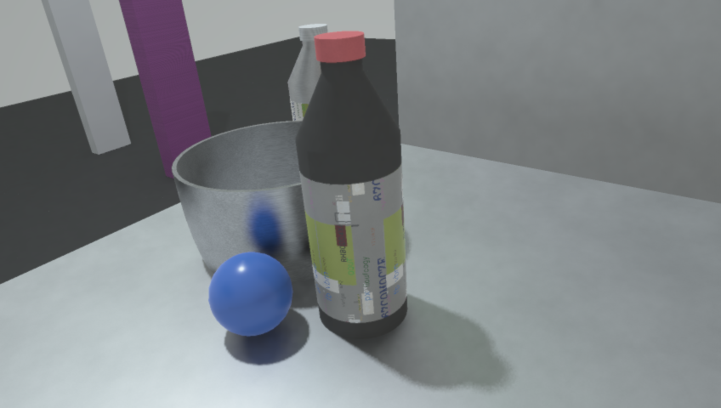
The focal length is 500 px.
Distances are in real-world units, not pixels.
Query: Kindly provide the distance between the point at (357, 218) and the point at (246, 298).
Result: ~0.095 m
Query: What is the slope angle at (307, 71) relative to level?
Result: ~60 degrees
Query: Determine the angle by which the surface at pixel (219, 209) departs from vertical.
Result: ~1 degree
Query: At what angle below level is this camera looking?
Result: ~27 degrees
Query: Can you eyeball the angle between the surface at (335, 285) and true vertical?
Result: ~0 degrees
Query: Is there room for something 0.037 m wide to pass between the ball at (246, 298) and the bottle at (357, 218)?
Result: no
